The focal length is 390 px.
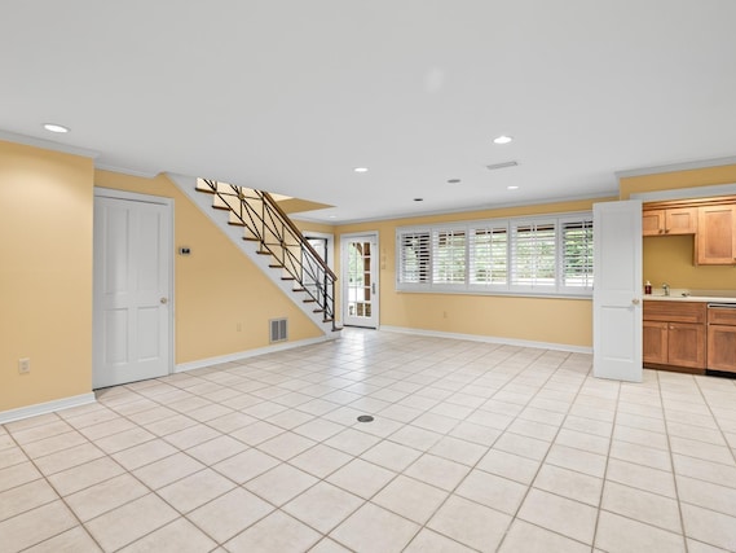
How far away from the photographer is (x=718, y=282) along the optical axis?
5.02 meters

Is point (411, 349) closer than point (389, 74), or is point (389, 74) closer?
point (389, 74)

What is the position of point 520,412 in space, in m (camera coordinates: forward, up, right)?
(3.65, -1.25, 1.40)

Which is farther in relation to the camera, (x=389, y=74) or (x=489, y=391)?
(x=489, y=391)

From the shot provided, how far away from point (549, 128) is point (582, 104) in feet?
1.59

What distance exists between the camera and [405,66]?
7.64ft

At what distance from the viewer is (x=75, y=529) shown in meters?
2.00

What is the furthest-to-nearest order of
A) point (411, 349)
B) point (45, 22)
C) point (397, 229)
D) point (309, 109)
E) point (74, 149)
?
point (397, 229) > point (411, 349) > point (74, 149) > point (309, 109) > point (45, 22)

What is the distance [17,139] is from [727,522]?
5679mm

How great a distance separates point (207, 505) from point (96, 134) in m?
3.15

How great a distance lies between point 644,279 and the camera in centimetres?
543

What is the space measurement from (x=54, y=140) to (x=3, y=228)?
898 millimetres

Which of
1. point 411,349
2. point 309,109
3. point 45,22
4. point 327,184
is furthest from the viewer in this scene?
point 411,349

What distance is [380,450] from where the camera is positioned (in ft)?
9.48

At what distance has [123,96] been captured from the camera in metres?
2.68

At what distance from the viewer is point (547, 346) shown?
6504 millimetres

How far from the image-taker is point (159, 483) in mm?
2424

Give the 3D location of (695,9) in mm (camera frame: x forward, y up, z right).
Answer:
(1860, 1242, 1524)

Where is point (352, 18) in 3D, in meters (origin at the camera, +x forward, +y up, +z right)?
(1.87, 1.23, -0.07)

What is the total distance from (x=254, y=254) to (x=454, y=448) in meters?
4.20

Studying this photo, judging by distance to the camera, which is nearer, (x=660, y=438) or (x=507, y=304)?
(x=660, y=438)

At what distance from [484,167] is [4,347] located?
16.4 ft

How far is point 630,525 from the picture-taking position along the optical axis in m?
2.06
